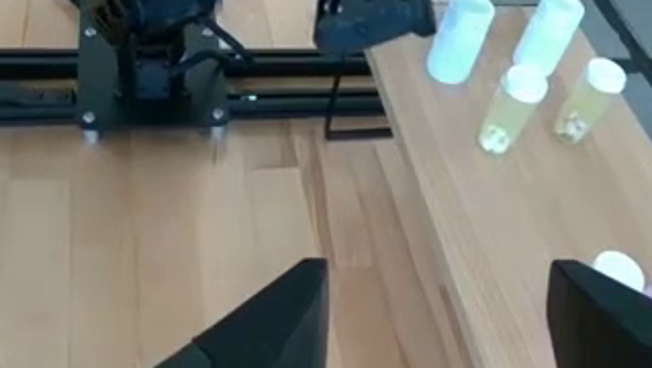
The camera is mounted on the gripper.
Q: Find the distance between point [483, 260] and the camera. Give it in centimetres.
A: 39.3 cm
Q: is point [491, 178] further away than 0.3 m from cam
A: yep
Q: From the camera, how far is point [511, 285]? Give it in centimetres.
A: 38.5 cm
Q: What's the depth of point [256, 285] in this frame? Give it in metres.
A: 0.523 m
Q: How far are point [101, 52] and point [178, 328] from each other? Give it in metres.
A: 0.272 m
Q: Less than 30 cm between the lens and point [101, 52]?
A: nope
